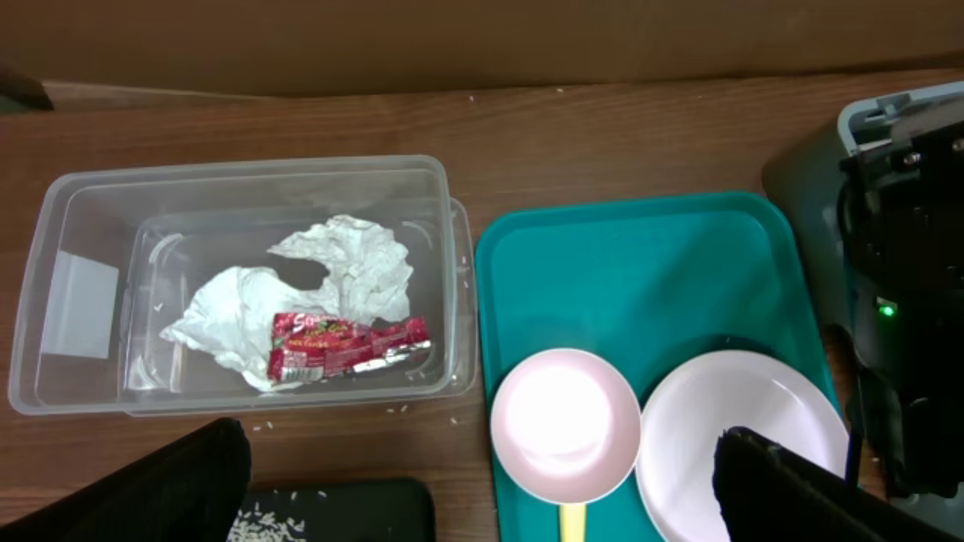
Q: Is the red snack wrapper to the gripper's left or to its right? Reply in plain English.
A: Left, judging by the image.
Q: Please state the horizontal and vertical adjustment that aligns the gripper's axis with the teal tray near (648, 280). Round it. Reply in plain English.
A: It's 16 cm right and 14 cm down.
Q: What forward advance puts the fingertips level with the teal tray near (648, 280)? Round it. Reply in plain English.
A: It's 34 cm.
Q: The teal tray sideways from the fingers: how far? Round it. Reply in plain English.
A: 16 cm right, roughly.
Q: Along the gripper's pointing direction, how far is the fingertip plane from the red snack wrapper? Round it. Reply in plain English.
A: About 28 cm along the axis.
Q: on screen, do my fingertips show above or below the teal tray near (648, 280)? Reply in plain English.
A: In the shot, the fingertips are below the teal tray near (648, 280).
